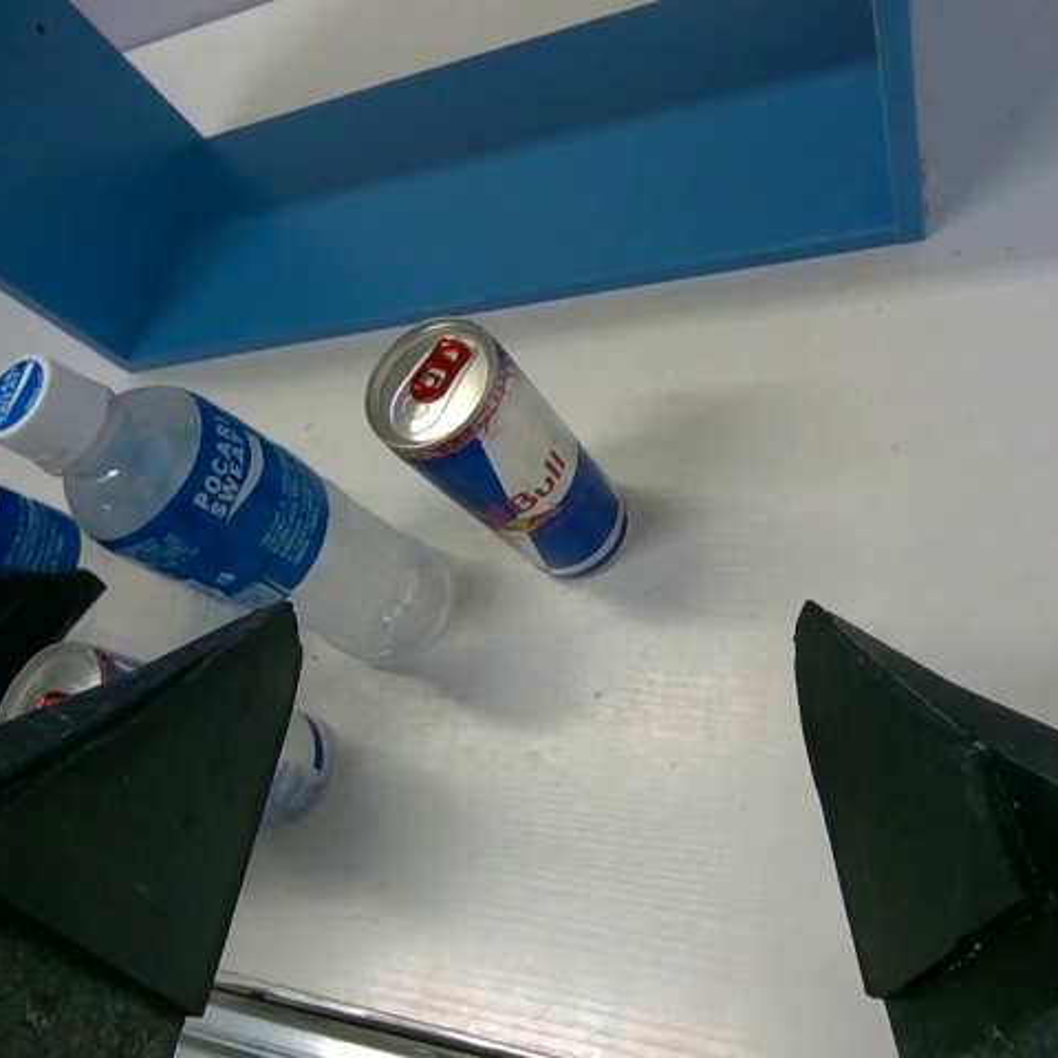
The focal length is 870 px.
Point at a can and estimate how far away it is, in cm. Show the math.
Position in the image: (455, 408)
Edges: (454, 499), (548, 406)
Span in pixels = sqrt((548 - 454)^2 + (499 - 406)^2) = 132 px
True span: about 4.8 cm
Depth = focal length * true span / span in pixels = 870 * 4.8 / 132 = 31.6 cm
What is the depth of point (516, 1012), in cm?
33.1
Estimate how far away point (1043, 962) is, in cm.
7.0
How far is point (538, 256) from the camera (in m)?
0.470
